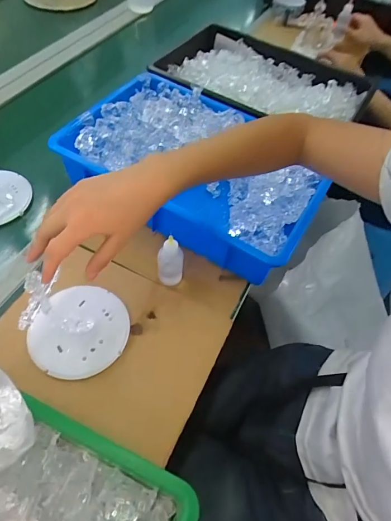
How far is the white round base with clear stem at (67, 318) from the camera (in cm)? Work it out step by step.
Edges: (18, 325), (130, 325)
Real size: about 14.5 cm
Size in the image = 130 - 18 = 112 px
Focal length: about 360 px
Depth = focal length * real size / size in the image = 360 * 14.5 / 112 = 46.6 cm
